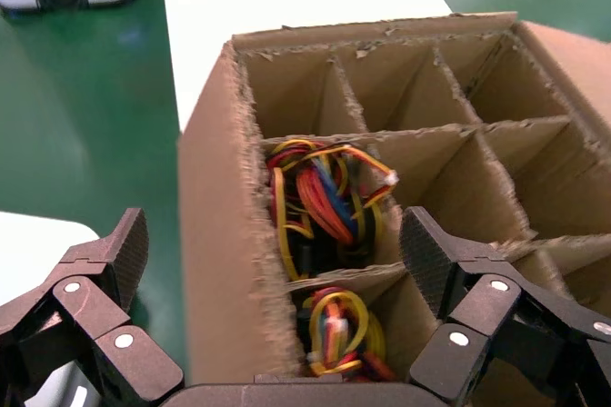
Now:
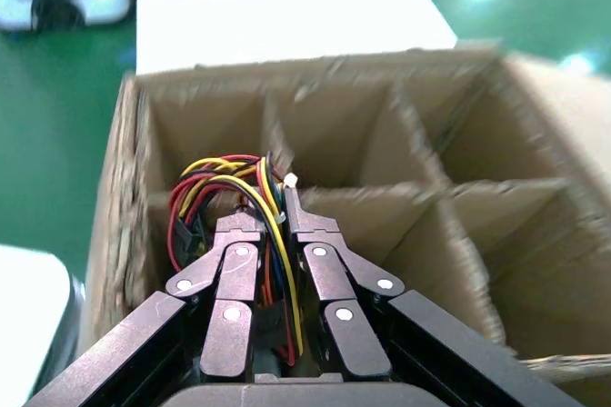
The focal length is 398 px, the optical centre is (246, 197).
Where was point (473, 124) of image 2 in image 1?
[494, 78]
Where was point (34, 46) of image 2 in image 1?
[36, 24]
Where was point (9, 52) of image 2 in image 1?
[11, 29]
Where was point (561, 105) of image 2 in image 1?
[567, 60]
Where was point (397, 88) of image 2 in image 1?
[439, 48]
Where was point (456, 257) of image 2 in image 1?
[492, 172]
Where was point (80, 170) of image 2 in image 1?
[92, 146]
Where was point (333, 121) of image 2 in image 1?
[383, 76]
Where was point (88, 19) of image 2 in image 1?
out of view
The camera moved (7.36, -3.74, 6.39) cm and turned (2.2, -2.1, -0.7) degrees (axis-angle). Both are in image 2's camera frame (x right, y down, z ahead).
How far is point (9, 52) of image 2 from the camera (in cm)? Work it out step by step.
Same point in image 1: (11, 29)
Lens distortion: small
Corrected for the turn = (11, 29) rotated by (-2.2, 2.1, 0.7) degrees = (36, 47)
Disparity in x = 36 - 9 = 27 px
Pixels from centre = 36 - 246 = -210 px
Depth = (focal length * move right - pixels from centre * move ahead) / disparity = (398 * 7.36 - (-210) * 6.39) / 27 = (2929.28 - (-1341.9)) / 27 = 4271.18 / 27 = 158.2 cm
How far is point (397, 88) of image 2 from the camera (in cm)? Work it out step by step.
Same point in image 1: (439, 48)
Lens distortion: small
Corrected for the turn = (439, 48) rotated by (-2.2, 2.1, 0.7) degrees = (456, 65)
Disparity in x = 456 - 397 = 59 px
Pixels from centre = 456 - 246 = 210 px
Depth = (focal length * move right - pixels from centre * move ahead) / disparity = (398 * 7.36 - 210 * 6.39) / 59 = (2929.28 - 1341.9) / 59 = 1587.38 / 59 = 26.9 cm
